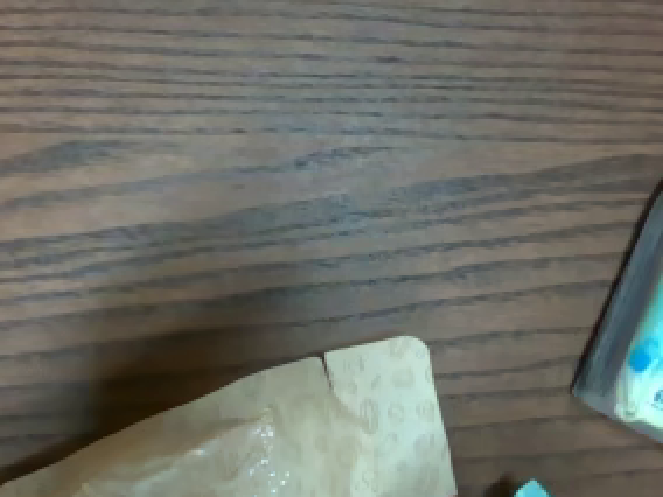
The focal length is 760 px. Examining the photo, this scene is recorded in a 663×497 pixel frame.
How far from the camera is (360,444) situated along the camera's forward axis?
0.18 metres

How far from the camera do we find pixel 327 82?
0.22 metres

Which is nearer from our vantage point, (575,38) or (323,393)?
(323,393)

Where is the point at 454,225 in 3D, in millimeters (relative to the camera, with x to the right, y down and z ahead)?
(35, -6, 220)

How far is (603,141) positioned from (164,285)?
13.4cm

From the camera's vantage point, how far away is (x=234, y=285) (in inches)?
8.39

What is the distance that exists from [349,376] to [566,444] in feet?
0.25

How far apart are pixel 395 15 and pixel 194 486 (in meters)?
0.14

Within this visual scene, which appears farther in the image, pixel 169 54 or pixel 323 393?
pixel 169 54

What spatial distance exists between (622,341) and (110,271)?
14.1cm

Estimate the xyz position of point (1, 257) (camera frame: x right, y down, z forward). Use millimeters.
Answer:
(-92, 3, 207)

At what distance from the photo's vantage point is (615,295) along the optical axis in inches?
8.70

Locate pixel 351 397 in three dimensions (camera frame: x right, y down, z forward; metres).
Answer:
(0.005, 0.037, 0.186)

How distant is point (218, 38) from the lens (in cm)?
21.7

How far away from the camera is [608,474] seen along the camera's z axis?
8.69 inches

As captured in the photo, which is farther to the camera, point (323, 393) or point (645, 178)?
point (645, 178)

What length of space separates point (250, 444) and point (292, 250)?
0.06 metres

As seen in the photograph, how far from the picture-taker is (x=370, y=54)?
22.1cm

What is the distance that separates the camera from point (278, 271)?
21.5 centimetres

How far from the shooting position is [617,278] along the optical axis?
224mm
